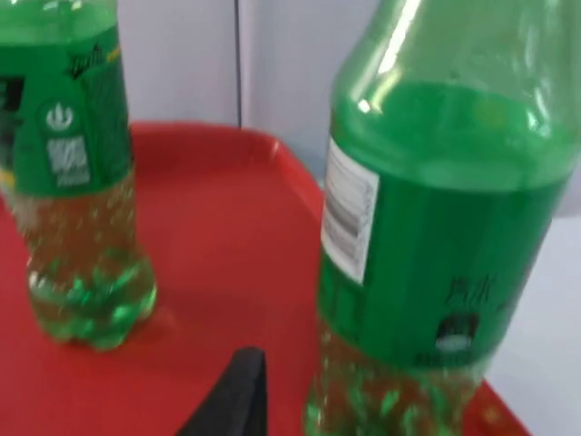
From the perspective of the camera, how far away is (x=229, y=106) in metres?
0.44

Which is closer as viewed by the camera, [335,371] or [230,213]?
[335,371]

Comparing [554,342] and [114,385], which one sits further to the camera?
[554,342]

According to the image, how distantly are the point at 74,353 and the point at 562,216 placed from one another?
0.34m

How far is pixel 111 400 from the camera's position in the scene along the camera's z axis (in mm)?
255

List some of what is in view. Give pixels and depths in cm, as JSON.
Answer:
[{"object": "tray", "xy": [228, 228], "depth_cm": 36.7}, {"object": "placed bottle", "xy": [436, 236], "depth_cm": 12.8}]

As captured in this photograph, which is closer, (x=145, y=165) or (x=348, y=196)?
(x=348, y=196)

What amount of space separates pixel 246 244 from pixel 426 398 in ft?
0.65

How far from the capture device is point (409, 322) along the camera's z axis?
148 millimetres

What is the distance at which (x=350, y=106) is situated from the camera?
13.8cm

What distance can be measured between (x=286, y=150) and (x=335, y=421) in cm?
27.0

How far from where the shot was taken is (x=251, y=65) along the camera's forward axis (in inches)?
16.41

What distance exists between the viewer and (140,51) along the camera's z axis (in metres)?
0.43

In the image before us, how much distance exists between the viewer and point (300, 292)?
12.54 inches

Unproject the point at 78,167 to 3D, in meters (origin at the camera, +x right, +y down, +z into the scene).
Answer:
(-0.080, -0.025, 0.212)

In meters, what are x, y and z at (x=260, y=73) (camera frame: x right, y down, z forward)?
(-0.021, -0.121, 0.418)

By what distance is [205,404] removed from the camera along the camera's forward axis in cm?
9.1
